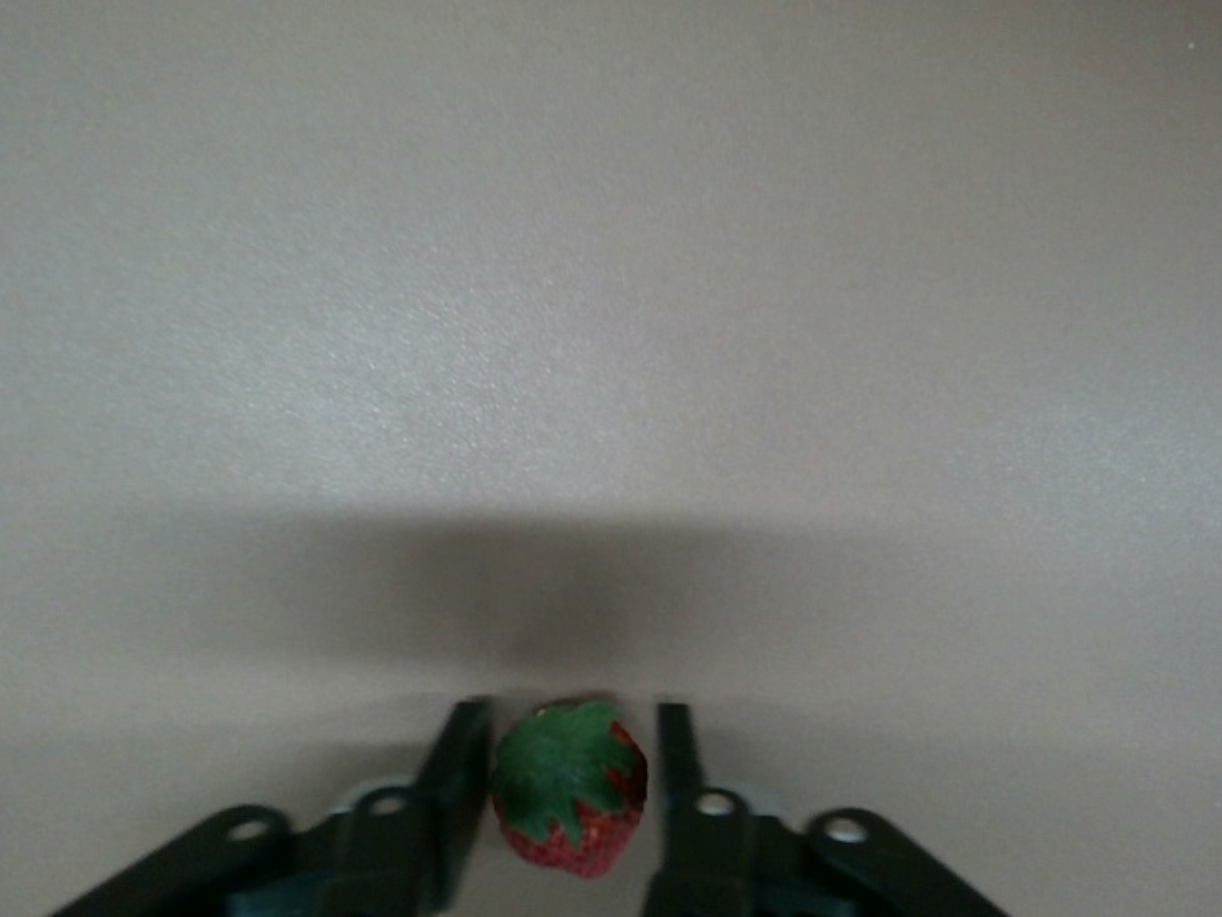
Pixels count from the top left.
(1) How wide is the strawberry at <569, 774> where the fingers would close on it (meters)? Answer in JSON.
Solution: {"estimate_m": 0.030}
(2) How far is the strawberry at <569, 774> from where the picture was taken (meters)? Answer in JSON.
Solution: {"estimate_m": 0.140}
